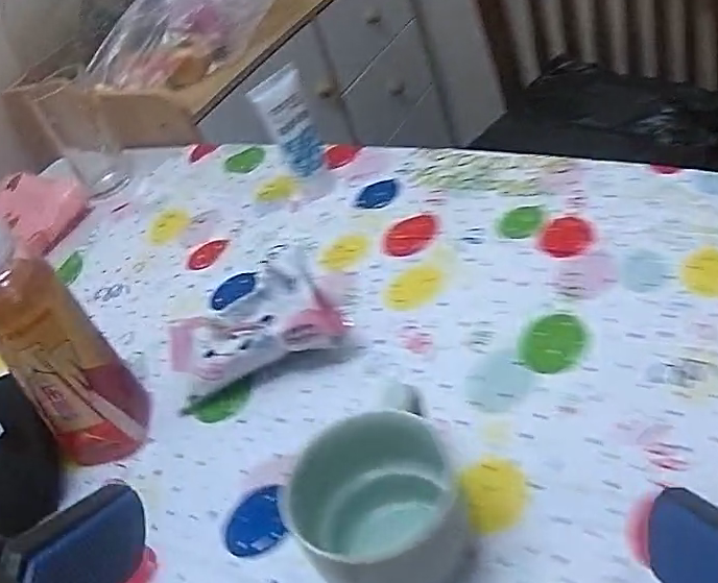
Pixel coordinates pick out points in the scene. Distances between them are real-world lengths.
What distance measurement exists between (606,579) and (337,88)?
35.96 inches

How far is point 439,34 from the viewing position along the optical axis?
135.5 cm

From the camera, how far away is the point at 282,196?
0.728m

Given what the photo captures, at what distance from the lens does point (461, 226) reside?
0.611 metres

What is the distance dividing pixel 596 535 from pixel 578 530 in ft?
0.034

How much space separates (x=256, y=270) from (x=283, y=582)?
0.303 m

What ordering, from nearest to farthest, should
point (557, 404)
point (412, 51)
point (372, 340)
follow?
point (557, 404) → point (372, 340) → point (412, 51)

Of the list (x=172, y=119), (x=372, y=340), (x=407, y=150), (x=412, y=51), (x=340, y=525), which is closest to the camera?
(x=340, y=525)

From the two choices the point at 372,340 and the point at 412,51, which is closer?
the point at 372,340

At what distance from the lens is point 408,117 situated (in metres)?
1.334

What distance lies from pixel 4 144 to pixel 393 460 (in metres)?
0.882

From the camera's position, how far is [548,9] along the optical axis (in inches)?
47.73

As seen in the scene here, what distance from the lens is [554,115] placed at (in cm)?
115.8

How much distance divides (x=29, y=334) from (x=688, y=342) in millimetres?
412

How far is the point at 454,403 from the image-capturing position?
47.9 cm

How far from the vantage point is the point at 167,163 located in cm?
86.0

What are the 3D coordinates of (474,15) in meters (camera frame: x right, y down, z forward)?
(0.197, -0.483, 1.289)

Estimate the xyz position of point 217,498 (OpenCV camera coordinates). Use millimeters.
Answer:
(-91, 131, 480)

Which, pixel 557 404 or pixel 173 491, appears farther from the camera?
pixel 173 491

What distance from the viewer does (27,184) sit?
2.893ft

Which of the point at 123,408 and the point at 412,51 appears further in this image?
the point at 412,51

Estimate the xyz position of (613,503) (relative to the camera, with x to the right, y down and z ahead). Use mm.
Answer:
(136, 114, 391)

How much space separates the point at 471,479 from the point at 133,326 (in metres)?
0.344
